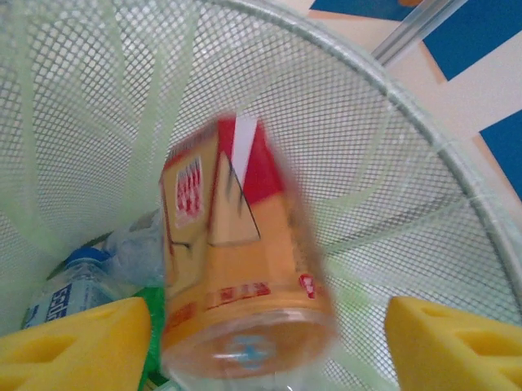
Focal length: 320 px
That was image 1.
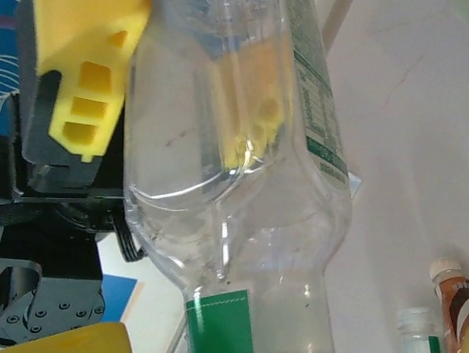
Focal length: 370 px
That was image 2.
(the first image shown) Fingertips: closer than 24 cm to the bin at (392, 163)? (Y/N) Y.
